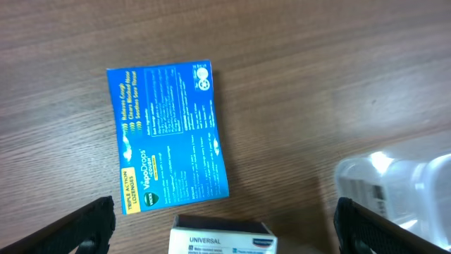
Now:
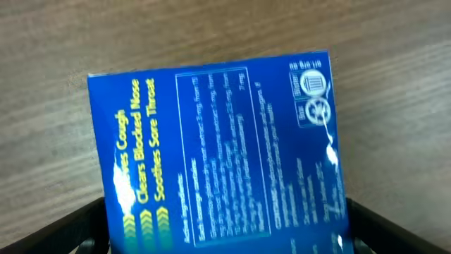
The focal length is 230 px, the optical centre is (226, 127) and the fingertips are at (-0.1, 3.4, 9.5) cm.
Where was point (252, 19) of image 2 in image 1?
[185, 45]
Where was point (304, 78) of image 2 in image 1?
[198, 71]
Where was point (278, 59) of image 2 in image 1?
[188, 63]
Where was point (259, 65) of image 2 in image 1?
[180, 66]
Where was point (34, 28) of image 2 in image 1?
[73, 45]
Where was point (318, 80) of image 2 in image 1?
[205, 72]
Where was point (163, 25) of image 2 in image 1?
[140, 46]
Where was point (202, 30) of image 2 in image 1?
[160, 49]
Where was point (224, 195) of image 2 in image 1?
[164, 116]
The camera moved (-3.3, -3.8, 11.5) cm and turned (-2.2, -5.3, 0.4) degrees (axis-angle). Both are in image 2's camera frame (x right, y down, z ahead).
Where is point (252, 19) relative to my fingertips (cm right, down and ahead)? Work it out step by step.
Same point in image 1: (185, 45)
Lens distortion: small
With the camera's turn undone = (185, 45) rotated by (2.2, 5.3, -0.4) degrees = (206, 36)
Parallax in x = 206 - 252 = -46 px
Pixels from centre = 206 - 226 = -20 px
Depth = (focal length * move right - pixels from centre * move ahead) / parallax = (230 * (-3.3) - (-20) * 11.5) / (-46) = (-759 - (-230)) / (-46) = -529 / (-46) = 11.5 cm
Right of the camera = (x - centre x) * depth / focal length = (252 - 226) * 11.5 / 230 = 1.3 cm
Down from the camera = (y - centre y) * depth / focal length = (19 - 127) * 11.5 / 230 = -5.4 cm
From the fingertips = (right, down, depth) - fingertips = (1.3, -5.4, 11.5) - (-0.1, 3.4, 9.5) = (1.4, -8.8, 2.0) cm
Between the fingers? no
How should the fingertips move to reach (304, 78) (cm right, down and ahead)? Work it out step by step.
Same point in image 1: (198, 71)
Lens distortion: small
With the camera's turn undone = (198, 71) rotated by (2.2, 5.3, -0.4) degrees = (219, 62)
Parallax in x = 219 - 304 = -85 px
Pixels from centre = 219 - 226 = -7 px
Depth = (focal length * move right - pixels from centre * move ahead) / parallax = (230 * (-3.3) - (-7) * 11.5) / (-85) = (-759 - (-80.5)) / (-85) = -678.5 / (-85) = 8.0 cm
Right of the camera = (x - centre x) * depth / focal length = (304 - 226) * 8.0 / 230 = 2.7 cm
Down from the camera = (y - centre y) * depth / focal length = (78 - 127) * 8.0 / 230 = -1.7 cm
From the fingertips = (right, down, depth) - fingertips = (2.7, -1.7, 8.0) - (-0.1, 3.4, 9.5) = (2.8, -5.1, -1.5) cm
Between the fingers? no
